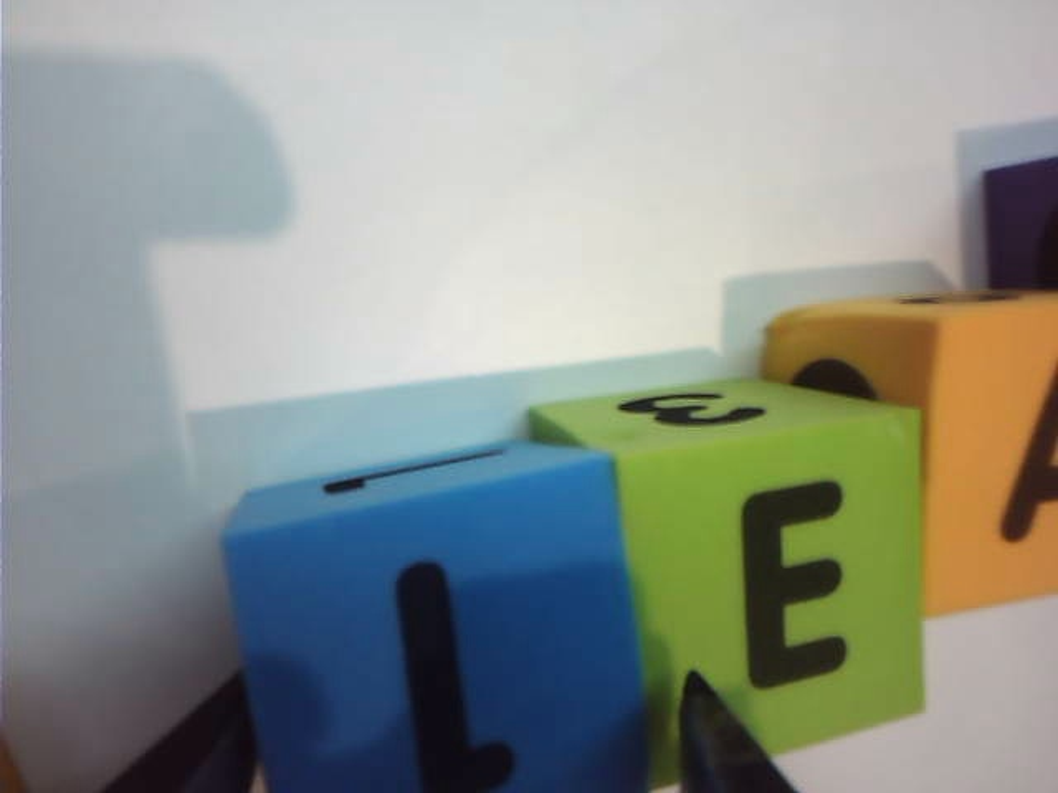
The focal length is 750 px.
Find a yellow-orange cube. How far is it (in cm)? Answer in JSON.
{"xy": [964, 356], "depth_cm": 11.5}
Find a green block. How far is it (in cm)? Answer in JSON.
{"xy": [781, 488], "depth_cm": 11.0}
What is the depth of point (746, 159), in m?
0.156
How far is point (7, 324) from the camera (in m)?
0.127
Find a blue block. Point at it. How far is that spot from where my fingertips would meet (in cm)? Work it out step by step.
Where the fingertips would meet: pixel (469, 699), depth ~ 9.5 cm
Blue block: pixel (435, 620), depth ~ 9.5 cm
Ahead = object depth - fingertip depth = 9.5 - 9.5 = 0.0 cm
Right of the fingertips ~ -0.4 cm
Down from the fingertips ~ -1.0 cm
Total distance = sqrt(ahead**2 + right**2 + down**2) = sqrt(0.0**2 + (-0.4)**2 + (-1.0)**2) = 1.1 cm
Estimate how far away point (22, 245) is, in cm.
12.6
